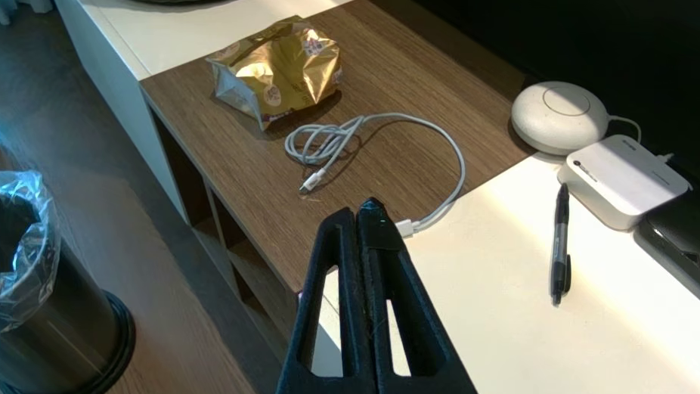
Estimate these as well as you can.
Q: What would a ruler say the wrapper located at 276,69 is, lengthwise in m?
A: 0.150
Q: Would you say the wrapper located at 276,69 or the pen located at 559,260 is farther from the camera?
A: wrapper
